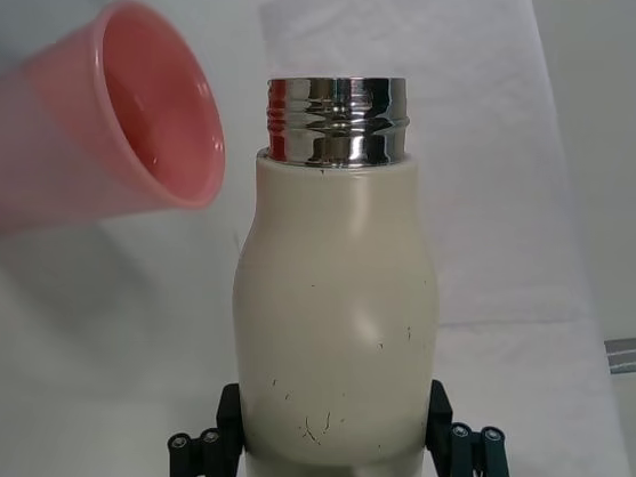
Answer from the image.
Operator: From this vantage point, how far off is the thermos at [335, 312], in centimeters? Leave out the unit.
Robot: 12.5
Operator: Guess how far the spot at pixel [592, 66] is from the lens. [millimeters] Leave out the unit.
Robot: 684
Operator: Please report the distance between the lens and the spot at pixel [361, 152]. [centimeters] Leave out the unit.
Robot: 12.0
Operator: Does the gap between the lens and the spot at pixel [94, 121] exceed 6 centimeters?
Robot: Yes
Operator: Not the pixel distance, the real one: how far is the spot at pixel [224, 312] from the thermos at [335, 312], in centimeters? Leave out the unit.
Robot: 21.0
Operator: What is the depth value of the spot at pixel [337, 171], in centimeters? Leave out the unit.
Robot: 11.9
